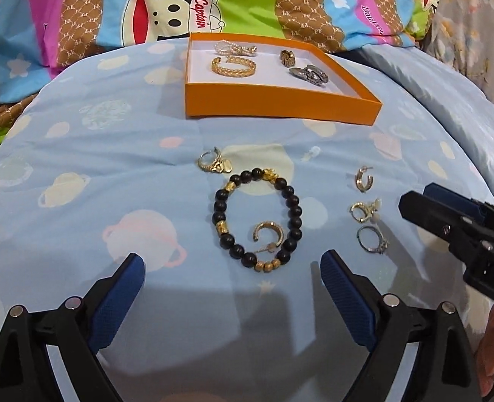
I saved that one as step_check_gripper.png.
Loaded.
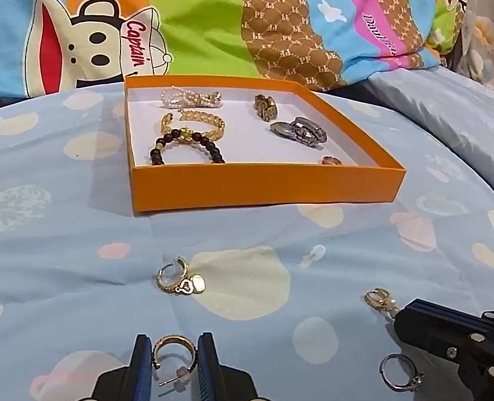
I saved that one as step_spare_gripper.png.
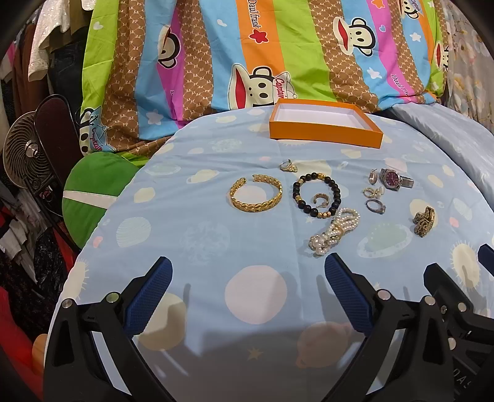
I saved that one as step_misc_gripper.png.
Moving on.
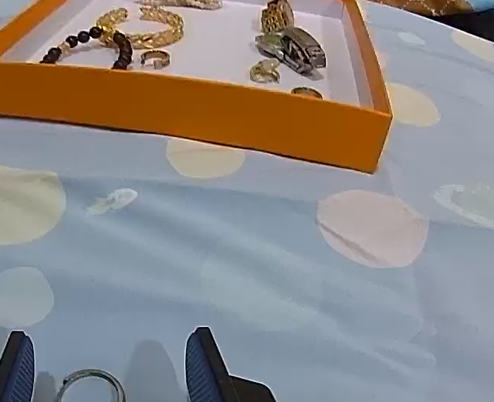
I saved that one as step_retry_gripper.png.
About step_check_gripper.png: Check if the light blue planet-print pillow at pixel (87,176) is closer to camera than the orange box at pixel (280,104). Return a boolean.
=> True
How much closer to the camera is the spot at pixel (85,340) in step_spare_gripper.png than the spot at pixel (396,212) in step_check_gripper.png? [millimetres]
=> 34
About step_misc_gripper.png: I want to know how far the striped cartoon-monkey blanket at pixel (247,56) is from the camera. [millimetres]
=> 479
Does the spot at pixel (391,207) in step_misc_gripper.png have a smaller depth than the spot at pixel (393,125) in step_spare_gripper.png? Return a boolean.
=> True
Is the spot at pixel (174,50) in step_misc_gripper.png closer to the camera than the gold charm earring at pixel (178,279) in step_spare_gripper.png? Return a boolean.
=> False
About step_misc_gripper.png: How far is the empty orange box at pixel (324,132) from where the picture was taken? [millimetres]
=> 286
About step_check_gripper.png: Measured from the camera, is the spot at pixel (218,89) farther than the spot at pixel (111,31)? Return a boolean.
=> False
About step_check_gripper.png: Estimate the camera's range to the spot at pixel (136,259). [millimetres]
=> 103
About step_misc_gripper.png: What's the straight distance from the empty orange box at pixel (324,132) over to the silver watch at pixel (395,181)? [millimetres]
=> 145
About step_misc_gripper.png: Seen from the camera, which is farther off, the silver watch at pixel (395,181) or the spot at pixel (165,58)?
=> spot at pixel (165,58)
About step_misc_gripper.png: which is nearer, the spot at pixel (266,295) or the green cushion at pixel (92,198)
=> spot at pixel (266,295)
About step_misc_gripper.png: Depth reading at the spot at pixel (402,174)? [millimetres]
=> 213
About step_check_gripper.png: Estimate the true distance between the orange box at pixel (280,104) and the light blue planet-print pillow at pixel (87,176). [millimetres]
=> 172
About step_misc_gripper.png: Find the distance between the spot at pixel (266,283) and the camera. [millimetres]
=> 137
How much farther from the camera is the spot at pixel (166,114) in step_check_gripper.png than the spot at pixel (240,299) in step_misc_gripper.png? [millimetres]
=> 63
